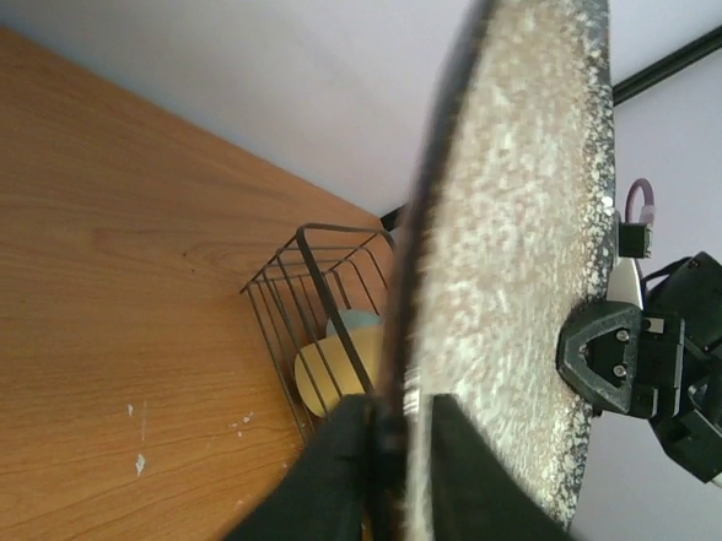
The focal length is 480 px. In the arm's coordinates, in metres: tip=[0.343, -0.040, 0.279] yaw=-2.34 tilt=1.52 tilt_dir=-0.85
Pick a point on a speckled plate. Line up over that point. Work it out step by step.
Speckled plate: at (524, 157)
Where the gripper would land: below the picture
Gap right in the picture ≈ 0.008 m
Gap up in the picture ≈ 0.097 m
Picture right, in the arm's axes = (cos(yaw), sin(yaw)) = (cos(-2.34), sin(-2.34)) = (-0.696, -0.718)
Picture up, in the arm's axes = (-sin(yaw), cos(yaw)) = (0.718, -0.696)
Move = gap right × picture right + gap up × picture up = 0.008 × (-0.696, -0.718) + 0.097 × (0.718, -0.696) = (0.064, -0.073) m
Goal = tip + move = (0.343, -0.040) + (0.064, -0.073) = (0.407, -0.113) m
Length of the move = √(0.064² + (-0.073)²) = 0.097 m
Lined up before the move (within 0.02 m)? 0.097 ≥ 0.02, so no
